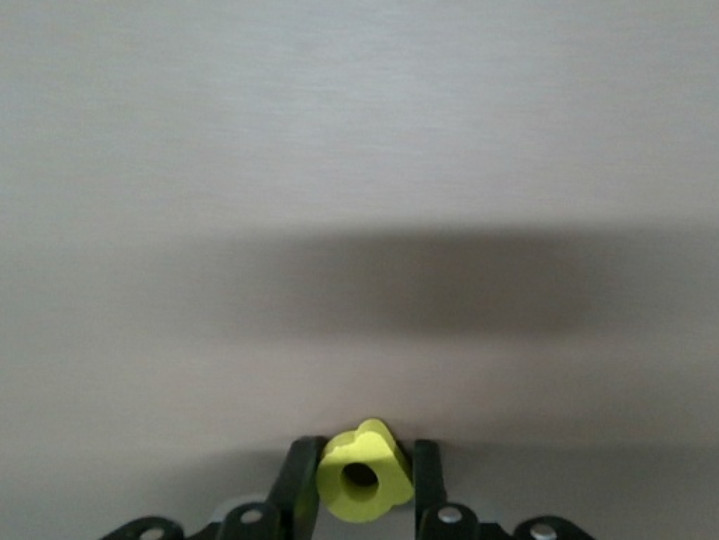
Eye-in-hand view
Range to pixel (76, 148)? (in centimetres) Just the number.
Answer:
15.4
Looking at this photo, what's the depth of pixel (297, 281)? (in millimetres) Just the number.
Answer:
152
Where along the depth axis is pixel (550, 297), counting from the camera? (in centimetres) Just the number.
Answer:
14.4
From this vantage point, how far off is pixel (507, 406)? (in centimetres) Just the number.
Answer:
15.1
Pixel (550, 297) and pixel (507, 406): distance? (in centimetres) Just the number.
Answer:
3.3
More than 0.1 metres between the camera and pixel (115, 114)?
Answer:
yes
